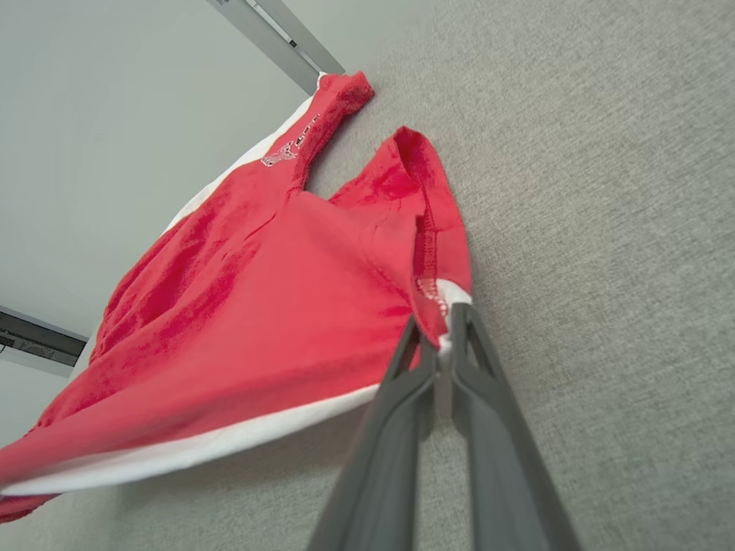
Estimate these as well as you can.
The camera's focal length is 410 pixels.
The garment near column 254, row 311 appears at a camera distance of 8.3 inches.
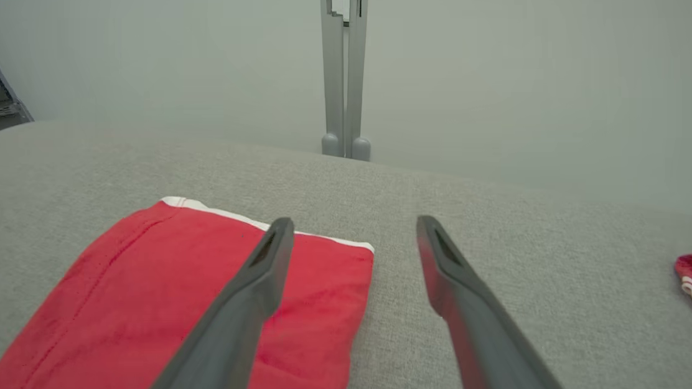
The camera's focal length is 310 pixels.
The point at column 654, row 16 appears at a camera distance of 16.5 inches.
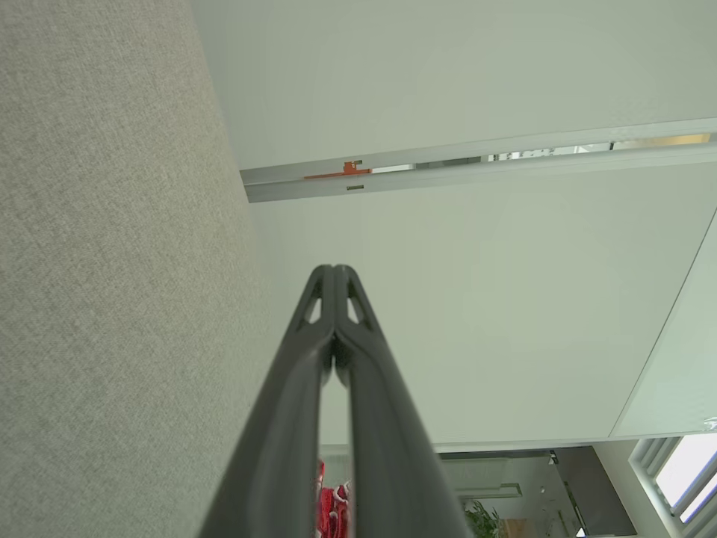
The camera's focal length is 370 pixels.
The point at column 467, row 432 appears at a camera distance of 47.7 inches.
